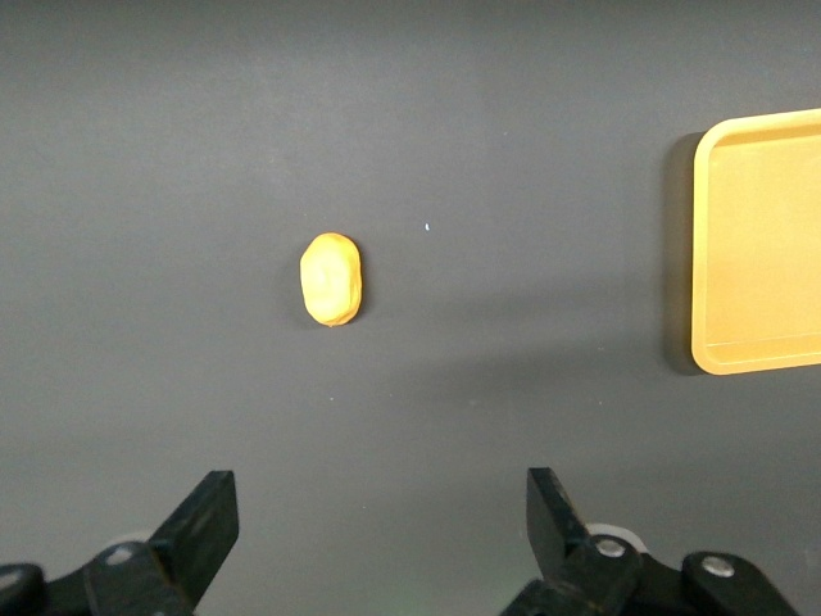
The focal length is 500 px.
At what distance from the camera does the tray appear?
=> Roughly 52.4 cm
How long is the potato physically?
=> Roughly 9.1 cm
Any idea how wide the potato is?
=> Roughly 6.1 cm
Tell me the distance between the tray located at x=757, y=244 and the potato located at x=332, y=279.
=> Roughly 44.7 cm
